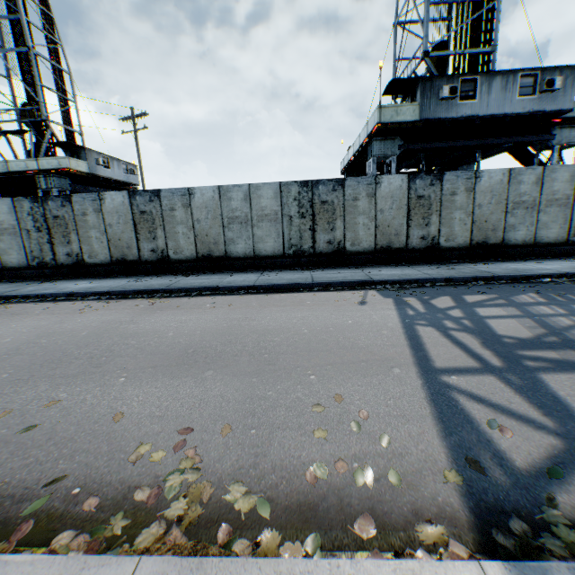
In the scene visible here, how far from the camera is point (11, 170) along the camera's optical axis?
65.5 feet

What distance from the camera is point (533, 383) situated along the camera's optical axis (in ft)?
11.3

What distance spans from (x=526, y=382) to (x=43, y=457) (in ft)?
17.2

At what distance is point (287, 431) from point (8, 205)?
15.4 metres

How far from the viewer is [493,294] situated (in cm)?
734

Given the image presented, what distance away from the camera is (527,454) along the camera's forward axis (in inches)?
96.3

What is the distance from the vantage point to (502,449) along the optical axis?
98.7 inches

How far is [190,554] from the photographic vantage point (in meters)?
1.81

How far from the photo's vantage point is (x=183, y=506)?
214cm

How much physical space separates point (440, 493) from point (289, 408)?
5.13ft

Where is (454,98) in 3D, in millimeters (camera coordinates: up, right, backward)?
(8644, 7617, -13141)

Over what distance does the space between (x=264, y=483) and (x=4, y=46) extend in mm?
39997

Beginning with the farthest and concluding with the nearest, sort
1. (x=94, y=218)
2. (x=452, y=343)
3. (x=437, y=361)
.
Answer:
(x=94, y=218) > (x=452, y=343) > (x=437, y=361)

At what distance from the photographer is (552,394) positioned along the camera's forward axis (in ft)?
10.6

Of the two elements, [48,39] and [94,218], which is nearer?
[94,218]

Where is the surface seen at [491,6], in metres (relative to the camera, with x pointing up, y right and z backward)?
(16.43, 11.96, -16.83)

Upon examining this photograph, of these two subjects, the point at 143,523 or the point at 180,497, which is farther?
the point at 180,497

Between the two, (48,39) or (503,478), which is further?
(48,39)

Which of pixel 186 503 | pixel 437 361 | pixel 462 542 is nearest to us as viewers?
pixel 462 542

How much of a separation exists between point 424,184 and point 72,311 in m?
12.4

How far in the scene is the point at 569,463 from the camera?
92.1 inches

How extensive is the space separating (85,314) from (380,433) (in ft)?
25.1

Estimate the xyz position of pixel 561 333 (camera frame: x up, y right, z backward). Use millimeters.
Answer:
(-771, 4572, -4789)
